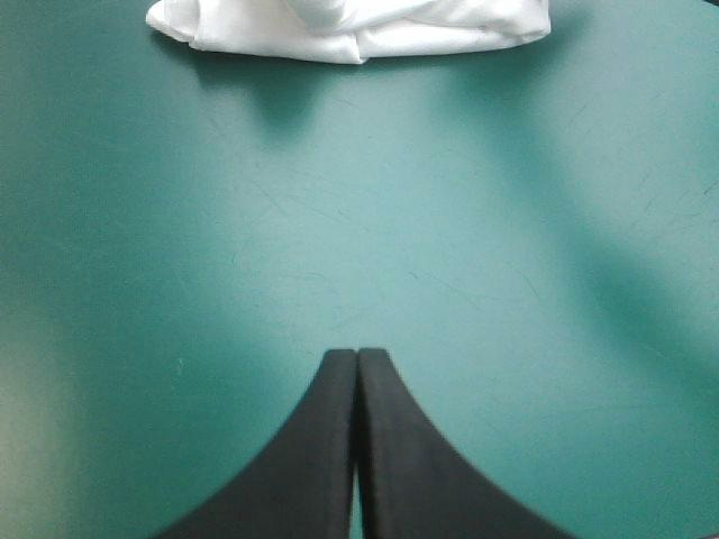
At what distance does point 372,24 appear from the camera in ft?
1.213

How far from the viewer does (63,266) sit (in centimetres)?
31.4

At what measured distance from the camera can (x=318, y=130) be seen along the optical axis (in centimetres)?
35.9

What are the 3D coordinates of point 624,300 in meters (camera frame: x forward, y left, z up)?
(0.377, -0.181, -0.039)

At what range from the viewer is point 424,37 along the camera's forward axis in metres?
0.375

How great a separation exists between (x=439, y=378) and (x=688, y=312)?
0.184m

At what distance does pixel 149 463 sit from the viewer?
0.995ft

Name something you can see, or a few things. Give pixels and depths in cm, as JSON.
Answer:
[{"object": "T-shirt", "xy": [348, 28], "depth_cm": 36.4}]

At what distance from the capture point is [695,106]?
42.1 cm

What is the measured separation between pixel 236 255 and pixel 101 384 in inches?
3.96

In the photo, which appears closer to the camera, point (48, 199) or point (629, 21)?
point (48, 199)

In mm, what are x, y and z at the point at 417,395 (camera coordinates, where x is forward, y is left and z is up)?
(338, -38, -94)

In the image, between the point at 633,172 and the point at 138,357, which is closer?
the point at 138,357

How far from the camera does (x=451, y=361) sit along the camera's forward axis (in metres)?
0.346

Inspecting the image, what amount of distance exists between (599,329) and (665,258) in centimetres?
7.4

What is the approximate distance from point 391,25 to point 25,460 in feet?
1.107

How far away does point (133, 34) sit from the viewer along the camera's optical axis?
1.142ft
